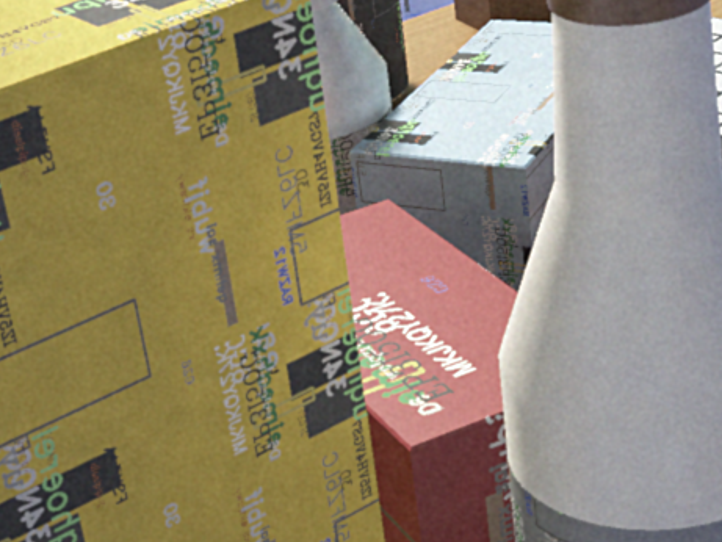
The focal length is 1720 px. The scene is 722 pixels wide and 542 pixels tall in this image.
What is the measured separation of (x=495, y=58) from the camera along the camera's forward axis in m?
0.655

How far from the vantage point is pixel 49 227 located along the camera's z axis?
0.329 m

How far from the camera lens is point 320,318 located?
37.9 cm

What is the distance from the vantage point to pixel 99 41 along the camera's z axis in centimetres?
33.0

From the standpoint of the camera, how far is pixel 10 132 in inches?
12.48

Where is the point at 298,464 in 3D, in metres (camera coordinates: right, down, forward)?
(-0.014, 0.044, 0.388)

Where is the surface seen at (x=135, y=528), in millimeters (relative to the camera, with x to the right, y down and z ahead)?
(-48, 55, 365)

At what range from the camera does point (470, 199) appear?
584 mm

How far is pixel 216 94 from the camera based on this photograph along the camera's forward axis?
0.343 metres

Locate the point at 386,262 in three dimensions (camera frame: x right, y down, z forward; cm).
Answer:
(0.8, -0.3, 52.8)

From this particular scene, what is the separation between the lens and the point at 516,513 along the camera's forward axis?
1.208 ft

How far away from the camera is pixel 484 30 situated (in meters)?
0.683
